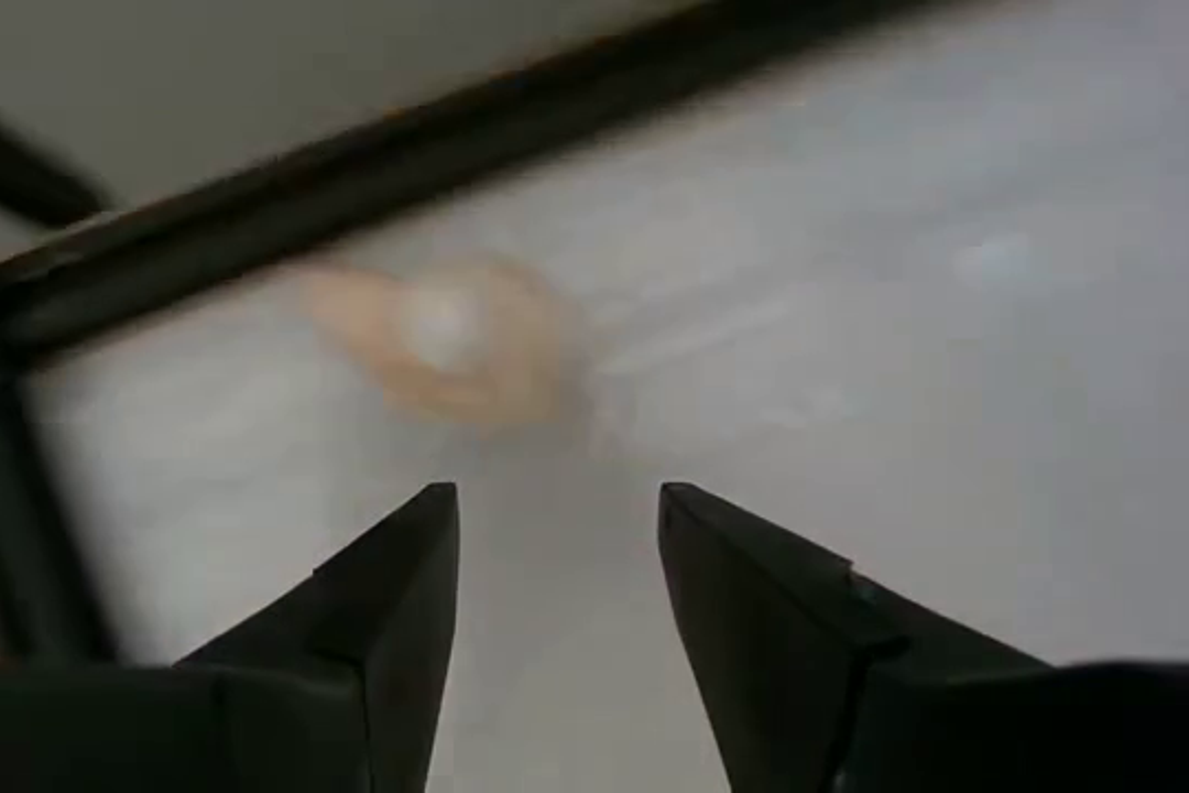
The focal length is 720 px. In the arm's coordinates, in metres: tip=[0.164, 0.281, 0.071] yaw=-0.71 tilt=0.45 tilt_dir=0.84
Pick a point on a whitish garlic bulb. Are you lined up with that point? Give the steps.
Whitish garlic bulb: pixel (443, 342)
Where the gripper would land: (534, 506)
Offset right in the picture: about -0.023 m
Offset up in the picture: about 0.042 m
Picture right, in the arm's axes = (cos(yaw), sin(yaw)) = (cos(-0.71), sin(-0.71)) = (0.758, -0.652)
Picture up, in the arm's axes = (-sin(yaw), cos(yaw)) = (0.652, 0.758)
Move = offset right * picture right + offset up * picture up = -0.023 * (0.758, -0.652) + 0.042 * (0.652, 0.758) = (0.010, 0.047) m
New position = tip + move = (0.164, 0.281) + (0.010, 0.047) = (0.174, 0.328) m
Distance to move = sqrt(0.010^2 + 0.047^2) = 0.048 m
Lined up (within 0.02 m)? 0.048 >= 0.02, so no
